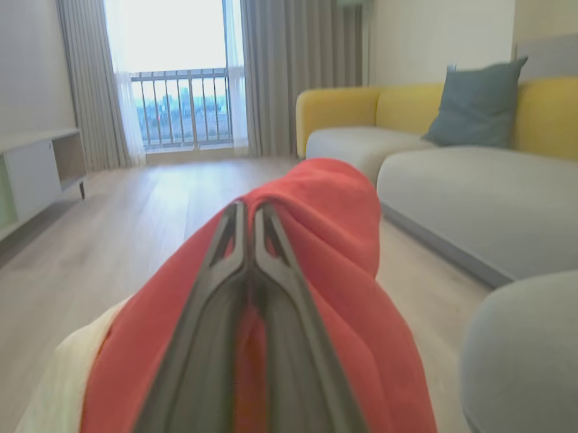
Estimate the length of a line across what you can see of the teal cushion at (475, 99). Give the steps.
True size: about 36.1 cm
Endpoints: (443, 93), (516, 108)
Apparent size = sqrt((516 - 443)^2 + (108 - 93)^2) = 75 px
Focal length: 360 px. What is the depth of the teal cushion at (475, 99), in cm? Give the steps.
Depth = focal length * true size / apparent size = 360 * 36.1 / 75 = 173.3 cm
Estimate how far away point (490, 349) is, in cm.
53.4
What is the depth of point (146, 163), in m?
3.48
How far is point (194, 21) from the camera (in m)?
3.40
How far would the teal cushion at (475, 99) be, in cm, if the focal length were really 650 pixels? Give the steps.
Depth = focal length * true size / apparent size = 650 * 36.1 / 75 = 312.9 cm
